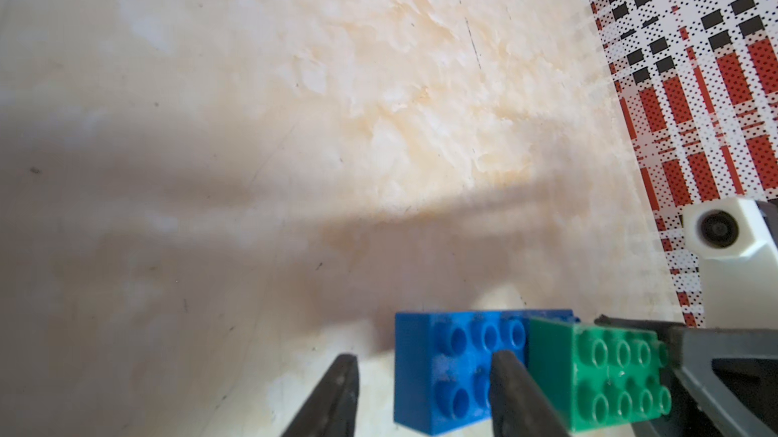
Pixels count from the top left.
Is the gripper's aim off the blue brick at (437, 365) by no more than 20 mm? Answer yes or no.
yes

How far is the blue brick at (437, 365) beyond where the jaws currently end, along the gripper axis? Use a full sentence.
Counting only the direction the gripper points, the blue brick at (437, 365) is ahead of the jaw tips by 0.005 m.

